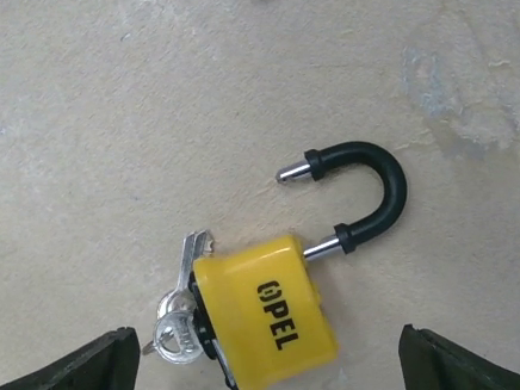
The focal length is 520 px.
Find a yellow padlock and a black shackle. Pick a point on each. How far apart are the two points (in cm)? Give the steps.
Yellow padlock: pixel (254, 320), depth: about 16.3 cm
Black shackle: pixel (353, 153), depth: about 17.5 cm
Gap in the image plane: about 6.4 cm
Depth gap = 17.5 - 16.3 = 1.2 cm
Distance = sqrt(gap in the image plane^2 + depth gap^2) = sqrt(6.4^2 + 1.2^2) = 6.5 cm
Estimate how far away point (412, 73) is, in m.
0.172
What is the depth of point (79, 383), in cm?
12.2
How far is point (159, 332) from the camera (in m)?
0.193
